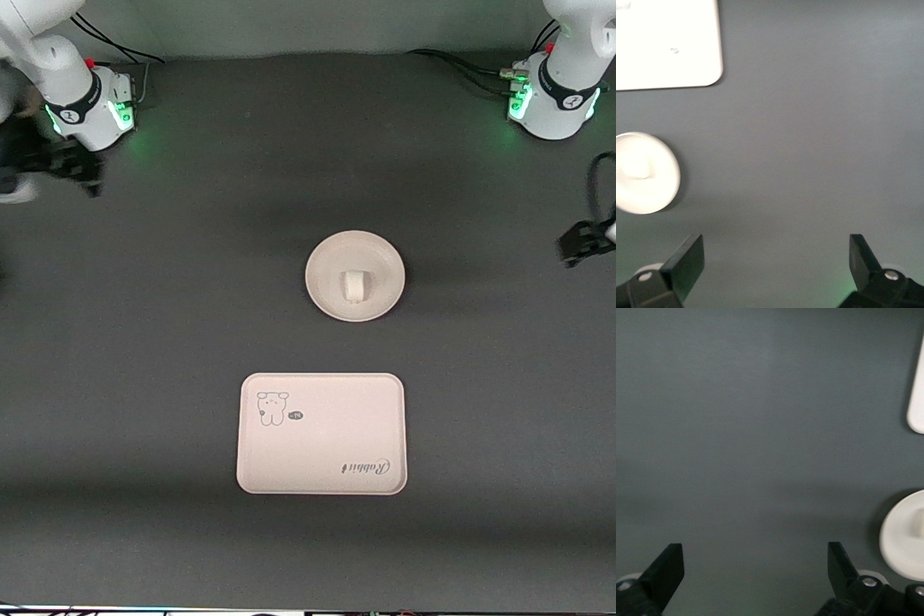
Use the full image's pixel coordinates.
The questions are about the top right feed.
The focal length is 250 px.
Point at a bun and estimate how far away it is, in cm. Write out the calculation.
Position in the image: (637, 168)
Endpoints: (637, 132), (637, 213)
Apparent size = 213 - 132 = 81 px
True size ≈ 20.2 cm
Distance = focal length * true size / apparent size = 250 * 20.2 / 81 = 62.3 cm
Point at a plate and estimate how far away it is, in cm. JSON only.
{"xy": [663, 189], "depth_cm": 61.2}
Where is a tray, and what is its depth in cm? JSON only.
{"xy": [652, 45], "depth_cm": 55.1}
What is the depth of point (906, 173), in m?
0.592
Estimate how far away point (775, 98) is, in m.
0.568
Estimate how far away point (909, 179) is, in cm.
59.5
